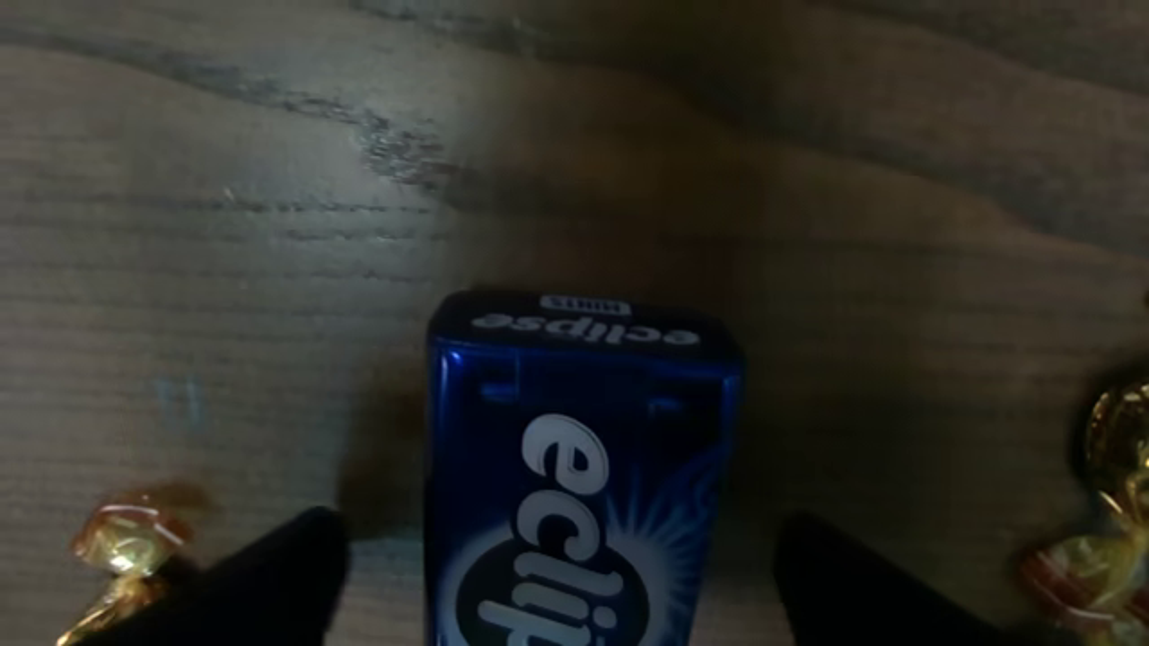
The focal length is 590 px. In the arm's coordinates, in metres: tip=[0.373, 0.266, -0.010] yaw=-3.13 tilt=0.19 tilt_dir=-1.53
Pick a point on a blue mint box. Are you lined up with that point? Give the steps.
Blue mint box: pixel (578, 447)
Spot straight below the gripper: (573, 501)
Error right in the image ≈ 0.000 m
Error up in the image ≈ 0.024 m
Image right, in the arm's axes = (cos(yaw), sin(yaw)) = (cos(-3.13), sin(-3.13)) = (-1.000, -0.012)
Image up, in the arm's axes = (-sin(yaw), cos(yaw)) = (0.012, -1.000)
Move = error right × image right + error up × image up = 0.000 × (-1.000, -0.012) + 0.024 × (0.012, -1.000) = (0.000, -0.024) m
Goal = tip + move = (0.373, 0.266) + (0.000, -0.024) = (0.373, 0.242) m
Distance to move = √(0.000² + (-0.024)²) = 0.024 m
Lined up (within 0.02 m)? 0.024 ≥ 0.02, so no
